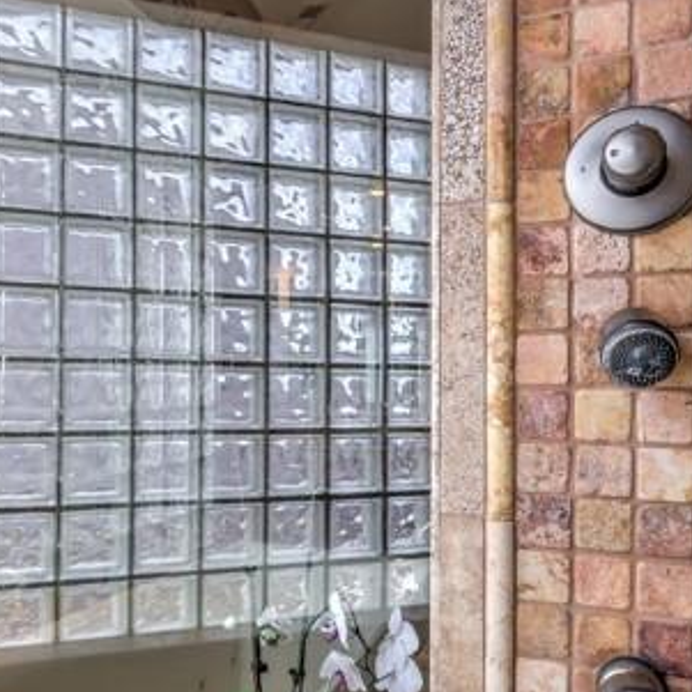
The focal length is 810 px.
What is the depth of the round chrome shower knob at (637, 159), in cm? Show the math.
Edges: (634, 122), (633, 197)
True size ≈ 6.9 cm
Size in pixels = √((634 - 633)² + (197 - 122)²) = 75 px
Depth = focal length · true size / size in pixels = 810 · 6.9 / 75 = 74.5 cm
